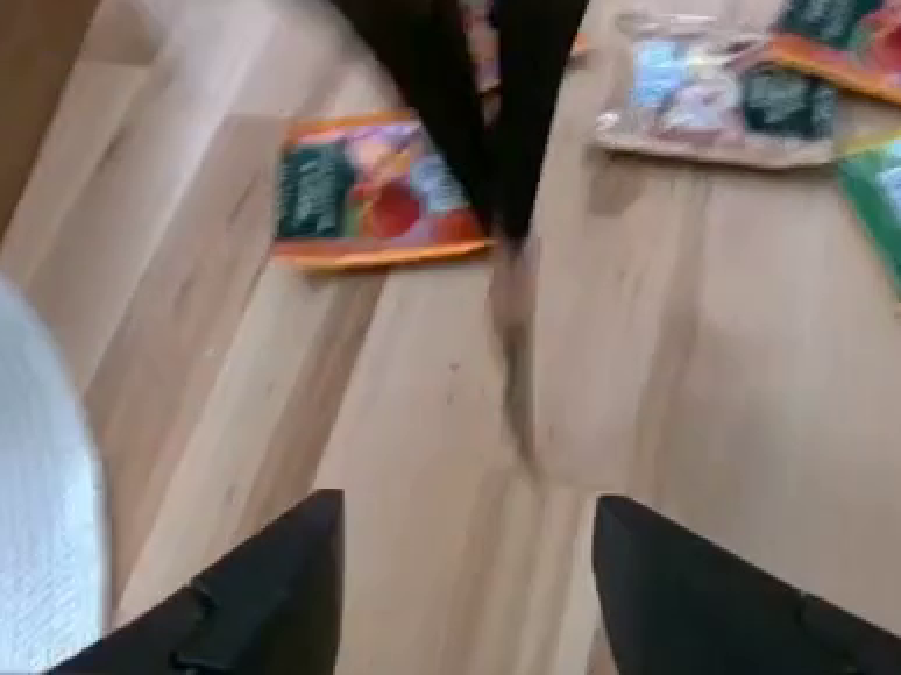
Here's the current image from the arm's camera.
**Question:** Imagine wiping the image blank with a sideways stroke beginning at the right border. Does the pale vanilla-type packet seen at 713,105 vanish ahead of the centre point?
**Answer:** yes

**Question:** If I tell a helper to swap the pale vanilla-type packet seen at 713,105 with the orange-red tea packet seen at 371,210, in which direction would they carry the pale vanilla-type packet seen at 713,105 across the image, left or right?
**Answer:** left

